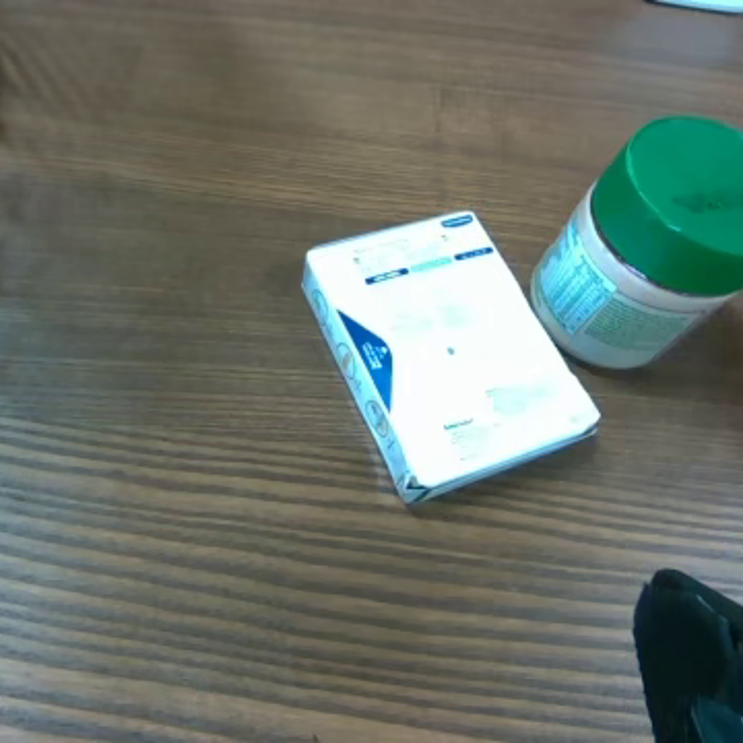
If the picture stays fixed, which way must the frame move to put the jar in the centre, right or left?
Answer: right
Which half, top or bottom, does the jar occupy after the frame is given a three-quarter turn anticlockwise?
Answer: bottom
